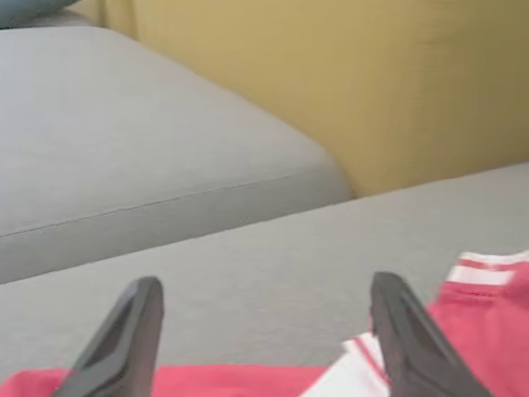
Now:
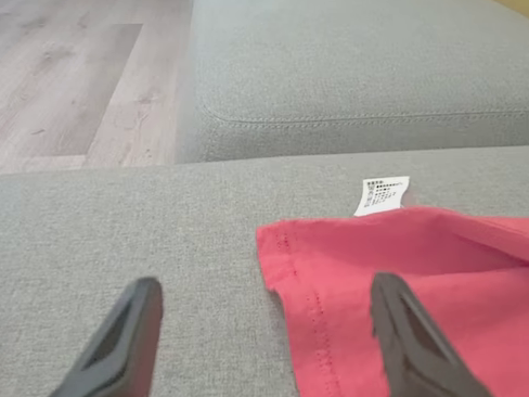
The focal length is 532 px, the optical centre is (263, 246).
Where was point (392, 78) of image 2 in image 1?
[80, 176]
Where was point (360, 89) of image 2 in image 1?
[44, 193]
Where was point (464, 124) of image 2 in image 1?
[161, 212]
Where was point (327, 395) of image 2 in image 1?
out of view
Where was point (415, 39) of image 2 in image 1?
[107, 128]
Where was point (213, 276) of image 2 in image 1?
out of view
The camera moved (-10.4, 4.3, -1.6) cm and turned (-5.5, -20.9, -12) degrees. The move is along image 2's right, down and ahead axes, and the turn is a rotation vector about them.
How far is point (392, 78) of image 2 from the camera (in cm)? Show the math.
Match in image 1: (80, 176)
Lens distortion: small
Without the rotation = (80, 176) rotated by (5.5, 20.9, 12) degrees = (301, 112)
Parallax in x = 301 - 392 = -91 px
Pixels from centre = 301 - 263 = 38 px
Depth = (focal length * move right - pixels from centre * move ahead) / parallax = (532 * (-10.4) - 38 * (-1.6)) / (-91) = (-5532.8 - (-60.8)) / (-91) = -5472 / (-91) = 60.1 cm
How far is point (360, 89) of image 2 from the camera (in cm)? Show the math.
Match in image 1: (44, 193)
Lens distortion: small
Without the rotation = (44, 193) rotated by (5.5, 20.9, 12) degrees = (266, 124)
Parallax in x = 266 - 360 = -94 px
Pixels from centre = 266 - 263 = 3 px
Depth = (focal length * move right - pixels from centre * move ahead) / parallax = (532 * (-10.4) - 3 * (-1.6)) / (-94) = (-5532.8 - (-4.8)) / (-94) = -5528 / (-94) = 58.8 cm
